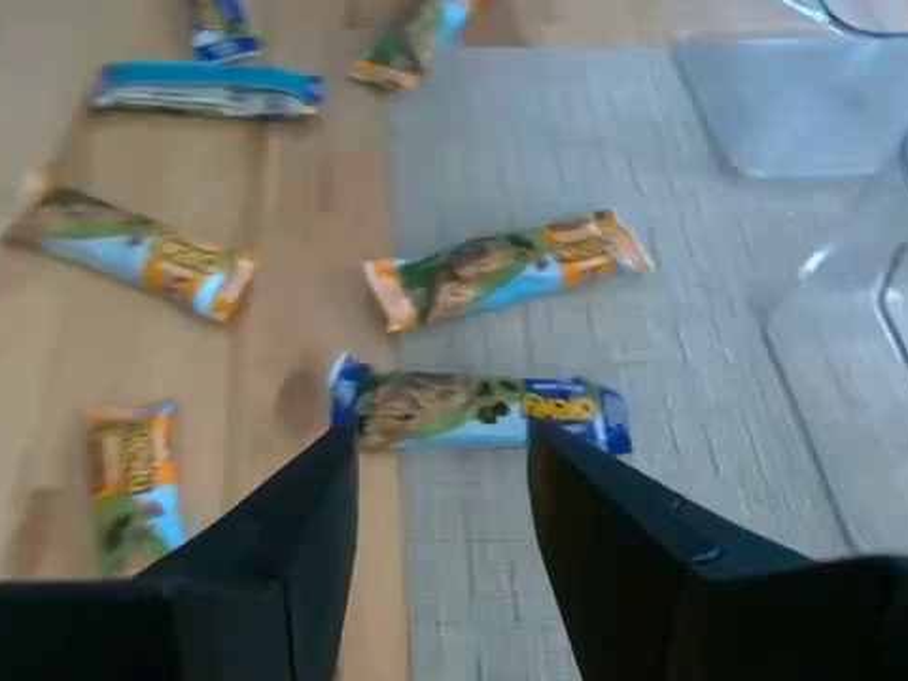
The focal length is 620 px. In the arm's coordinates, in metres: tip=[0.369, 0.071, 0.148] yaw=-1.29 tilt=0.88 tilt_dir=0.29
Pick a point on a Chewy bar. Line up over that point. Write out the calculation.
Chewy bar: pixel (498, 271)
Spot straight below the gripper: (413, 583)
Gap right in the picture ≈ 0.043 m
Gap up in the picture ≈ 0.138 m
Picture right, in the arm's axes = (cos(yaw), sin(yaw)) = (cos(-1.29), sin(-1.29)) = (0.277, -0.961)
Picture up, in the arm's axes = (-sin(yaw), cos(yaw)) = (0.961, 0.277)
Move = gap right × picture right + gap up × picture up = 0.043 × (0.277, -0.961) + 0.138 × (0.961, 0.277) = (0.145, -0.003) m
Goal = tip + move = (0.369, 0.071) + (0.145, -0.003) = (0.514, 0.068) m
Distance to move = √(0.145² + (-0.003)²) = 0.145 m
Lined up before moving (within 0.02 m)? 0.145 ≥ 0.02, so no
